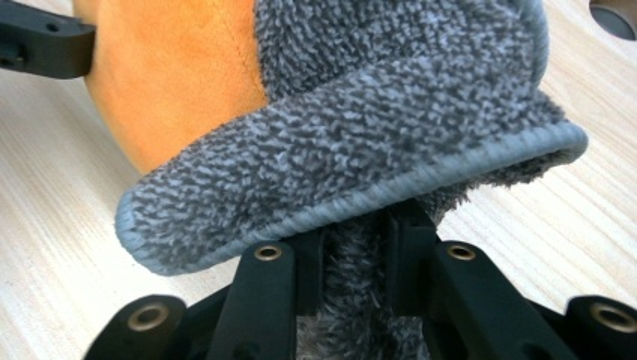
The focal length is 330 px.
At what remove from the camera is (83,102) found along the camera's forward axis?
0.195 m

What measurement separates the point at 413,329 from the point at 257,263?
0.168ft

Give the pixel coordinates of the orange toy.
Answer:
[181,74]

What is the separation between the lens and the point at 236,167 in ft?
0.235

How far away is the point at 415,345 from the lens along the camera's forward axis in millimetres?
90

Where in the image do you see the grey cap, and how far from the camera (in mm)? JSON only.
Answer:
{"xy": [391, 96], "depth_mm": 67}

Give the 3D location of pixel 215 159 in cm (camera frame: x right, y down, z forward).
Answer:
(-2.3, -0.4, 7.3)

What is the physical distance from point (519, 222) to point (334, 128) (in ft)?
0.531

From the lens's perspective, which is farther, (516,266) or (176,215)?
(516,266)

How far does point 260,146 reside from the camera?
0.072 metres

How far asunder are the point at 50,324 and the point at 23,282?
0.026 meters

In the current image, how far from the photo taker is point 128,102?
130mm

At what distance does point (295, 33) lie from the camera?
3.06 inches

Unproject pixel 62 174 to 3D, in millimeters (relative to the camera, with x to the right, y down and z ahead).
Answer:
(-142, -3, 181)

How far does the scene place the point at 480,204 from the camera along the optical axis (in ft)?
0.606

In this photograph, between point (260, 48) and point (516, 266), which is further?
point (516, 266)

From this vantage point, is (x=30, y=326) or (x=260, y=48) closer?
(x=260, y=48)

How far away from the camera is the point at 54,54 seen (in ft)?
0.372

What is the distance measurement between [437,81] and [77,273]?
188mm
